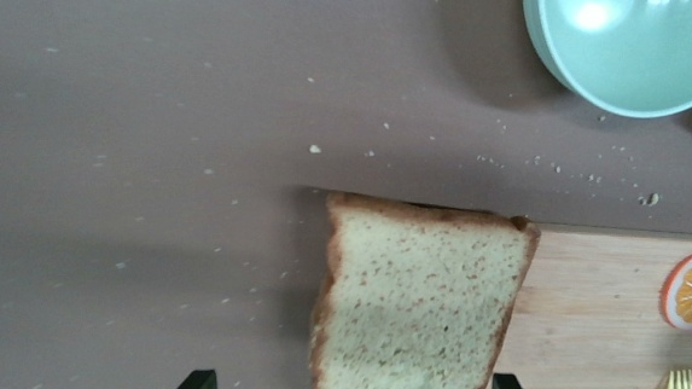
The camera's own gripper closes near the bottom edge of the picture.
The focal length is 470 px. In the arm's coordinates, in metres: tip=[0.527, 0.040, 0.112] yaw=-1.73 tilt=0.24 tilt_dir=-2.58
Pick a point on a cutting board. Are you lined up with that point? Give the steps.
Cutting board: at (592, 350)
Spot straight below the gripper: (340, 283)
Error right in the image ≈ 0.165 m
Error up in the image ≈ -0.073 m
Image right, in the arm's axes = (cos(yaw), sin(yaw)) = (cos(-1.73), sin(-1.73)) = (-0.159, -0.987)
Image up, in the arm's axes = (-sin(yaw), cos(yaw)) = (0.987, -0.159)
Move = error right × image right + error up × image up = 0.165 × (-0.159, -0.987) + (-0.073) × (0.987, -0.159) = (-0.098, -0.151) m
New position = tip + move = (0.527, 0.040) + (-0.098, -0.151) = (0.429, -0.111) m
Distance to move = √((-0.098)² + (-0.151)²) = 0.180 m
Lined up (within 0.02 m)? 0.180 ≥ 0.02, so no
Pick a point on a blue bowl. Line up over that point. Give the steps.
Blue bowl: at (647, 13)
Spot straight below the gripper: (340, 283)
Error right in the image ≈ 0.164 m
Error up in the image ≈ 0.133 m
Image right, in the arm's axes = (cos(yaw), sin(yaw)) = (cos(-1.73), sin(-1.73)) = (-0.159, -0.987)
Image up, in the arm's axes = (-sin(yaw), cos(yaw)) = (0.987, -0.159)
Move = error right × image right + error up × image up = 0.164 × (-0.159, -0.987) + 0.133 × (0.987, -0.159) = (0.105, -0.183) m
New position = tip + move = (0.527, 0.040) + (0.105, -0.183) = (0.632, -0.143) m
Distance to move = √(0.105² + (-0.183)²) = 0.211 m
Already lined up (within 0.02 m)? 0.211 ≥ 0.02, so no
